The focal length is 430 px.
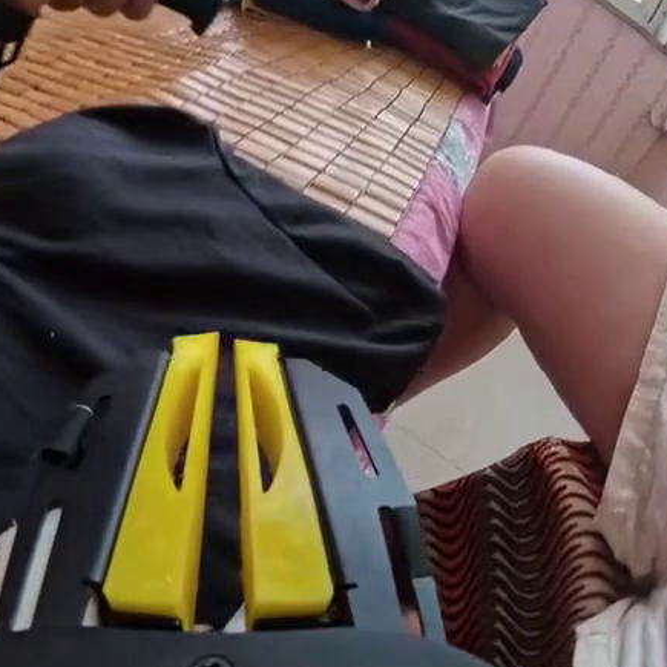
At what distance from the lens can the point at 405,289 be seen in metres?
0.287

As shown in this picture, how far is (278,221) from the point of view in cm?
26.4

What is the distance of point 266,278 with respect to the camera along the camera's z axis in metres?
0.242

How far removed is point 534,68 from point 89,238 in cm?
176.4

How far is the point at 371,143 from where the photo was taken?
425mm

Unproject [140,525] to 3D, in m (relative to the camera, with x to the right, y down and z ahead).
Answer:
(-0.032, 0.033, 0.065)

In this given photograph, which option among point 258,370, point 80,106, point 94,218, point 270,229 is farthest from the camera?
point 80,106

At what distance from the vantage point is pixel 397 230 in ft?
1.141

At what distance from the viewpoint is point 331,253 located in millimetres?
271

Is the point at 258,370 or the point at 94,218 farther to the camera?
the point at 94,218

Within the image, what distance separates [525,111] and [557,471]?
5.519ft

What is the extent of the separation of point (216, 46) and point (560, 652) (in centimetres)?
70.8

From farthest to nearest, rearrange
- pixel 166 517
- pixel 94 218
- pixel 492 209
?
pixel 492 209
pixel 94 218
pixel 166 517

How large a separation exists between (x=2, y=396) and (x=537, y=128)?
1895 mm

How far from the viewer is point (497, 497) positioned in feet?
1.080

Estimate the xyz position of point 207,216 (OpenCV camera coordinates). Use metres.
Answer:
(-0.073, -0.070, 0.244)

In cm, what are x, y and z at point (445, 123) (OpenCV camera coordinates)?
(16.2, -27.9, 54.7)

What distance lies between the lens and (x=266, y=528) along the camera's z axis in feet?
0.232

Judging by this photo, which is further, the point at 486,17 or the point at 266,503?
the point at 486,17

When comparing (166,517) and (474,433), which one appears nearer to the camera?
(166,517)

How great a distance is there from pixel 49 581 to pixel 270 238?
22.7 centimetres

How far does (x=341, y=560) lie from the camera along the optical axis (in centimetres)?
6.7

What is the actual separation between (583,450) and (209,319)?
303 mm
